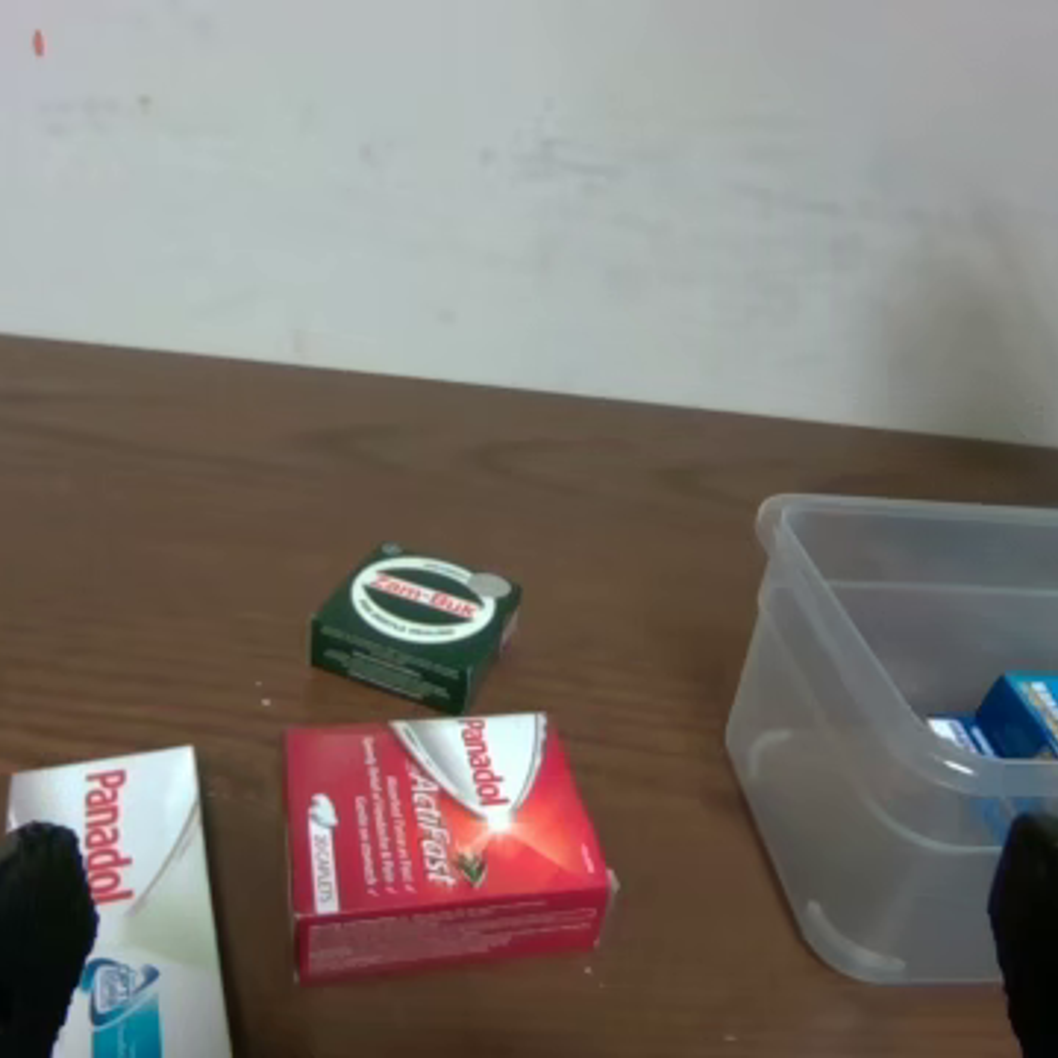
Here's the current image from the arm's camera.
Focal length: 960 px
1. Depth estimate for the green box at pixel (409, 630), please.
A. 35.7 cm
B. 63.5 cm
A. 35.7 cm
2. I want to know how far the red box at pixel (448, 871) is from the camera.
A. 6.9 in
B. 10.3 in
B. 10.3 in
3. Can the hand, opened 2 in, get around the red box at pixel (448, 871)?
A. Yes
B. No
B. No
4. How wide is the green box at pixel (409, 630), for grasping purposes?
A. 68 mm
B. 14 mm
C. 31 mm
A. 68 mm
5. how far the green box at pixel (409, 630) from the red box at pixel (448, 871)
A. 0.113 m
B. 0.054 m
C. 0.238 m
A. 0.113 m
